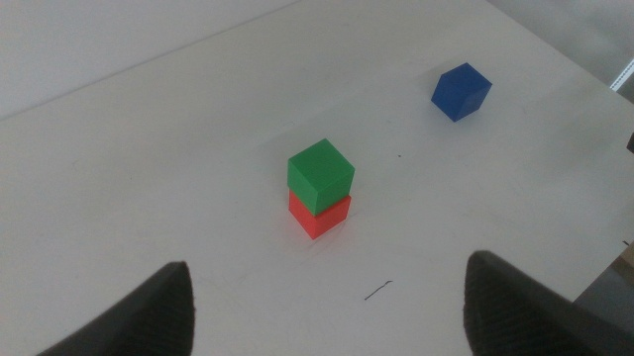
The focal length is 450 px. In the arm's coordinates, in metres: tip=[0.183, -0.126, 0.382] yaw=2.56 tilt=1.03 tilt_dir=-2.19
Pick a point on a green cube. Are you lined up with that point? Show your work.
Green cube: at (320, 168)
Spot straight below the gripper: below the image
Gap right in the image ≈ 0.011 m
Gap up in the image ≈ 0.233 m
Image right, in the arm's axes = (cos(yaw), sin(yaw)) = (cos(2.56), sin(2.56)) = (-0.836, 0.549)
Image up, in the arm's axes = (-sin(yaw), cos(yaw)) = (-0.549, -0.836)
Move = gap right × image right + gap up × image up = 0.011 × (-0.836, 0.549) + 0.233 × (-0.549, -0.836) = (-0.137, -0.189) m
Goal = tip + move = (0.183, -0.126) + (-0.137, -0.189) = (0.046, -0.315) m
Distance to move = √((-0.137)² + (-0.189)²) = 0.233 m
Lined up (within 0.02 m)? 0.233 ≥ 0.02, so no
